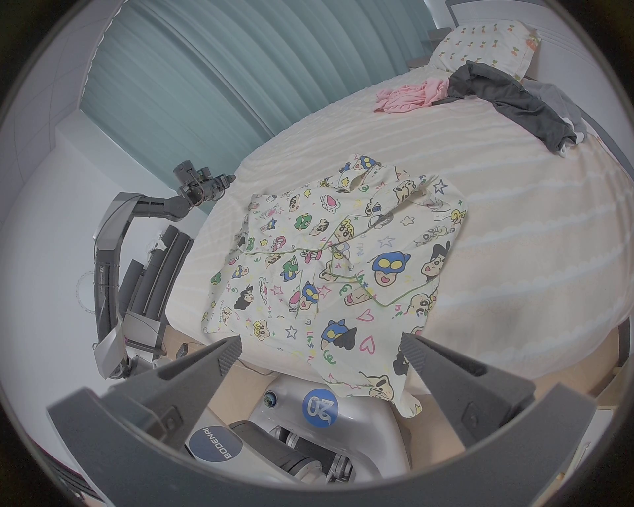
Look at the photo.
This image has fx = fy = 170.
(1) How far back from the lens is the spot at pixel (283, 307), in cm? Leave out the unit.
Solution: 30.8
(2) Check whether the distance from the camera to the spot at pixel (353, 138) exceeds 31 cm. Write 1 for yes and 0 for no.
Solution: 1
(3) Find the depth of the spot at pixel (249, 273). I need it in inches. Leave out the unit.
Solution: 16.2
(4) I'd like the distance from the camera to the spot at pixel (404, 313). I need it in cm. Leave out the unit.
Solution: 20.0
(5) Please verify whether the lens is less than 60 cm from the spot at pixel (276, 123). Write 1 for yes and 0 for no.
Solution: 0
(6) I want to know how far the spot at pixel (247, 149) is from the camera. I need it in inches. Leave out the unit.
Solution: 59.3
